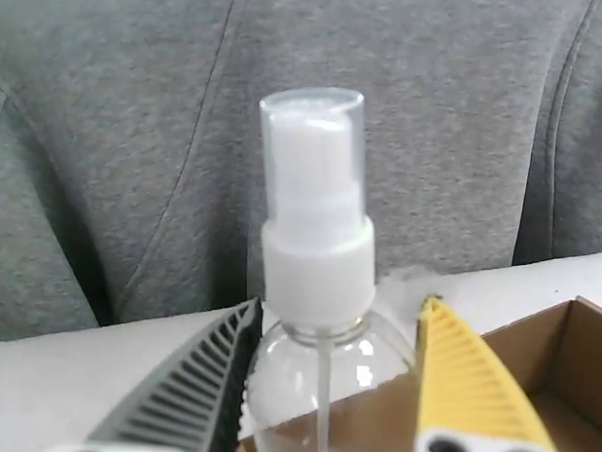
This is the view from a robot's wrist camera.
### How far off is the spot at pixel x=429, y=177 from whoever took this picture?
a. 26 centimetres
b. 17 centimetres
a.

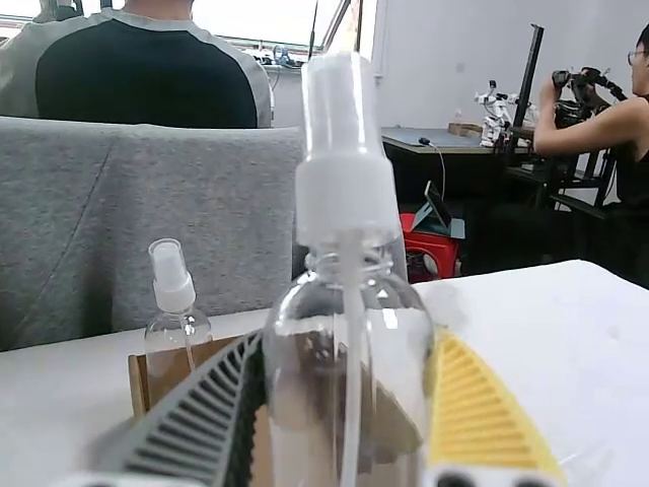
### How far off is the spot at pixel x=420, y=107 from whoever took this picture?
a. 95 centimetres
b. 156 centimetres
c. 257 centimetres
c.

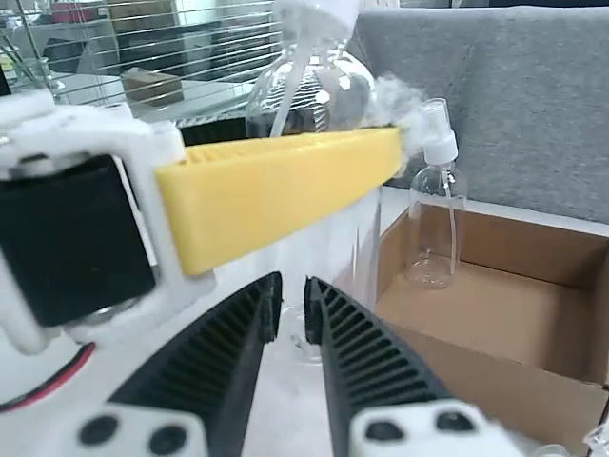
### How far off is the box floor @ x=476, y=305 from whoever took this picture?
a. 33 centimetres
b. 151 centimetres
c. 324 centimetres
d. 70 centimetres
a.

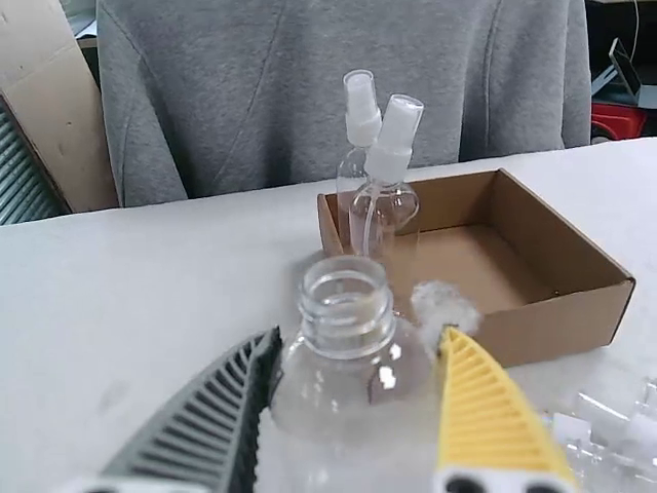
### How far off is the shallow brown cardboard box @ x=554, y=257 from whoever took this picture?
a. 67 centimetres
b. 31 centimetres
b.

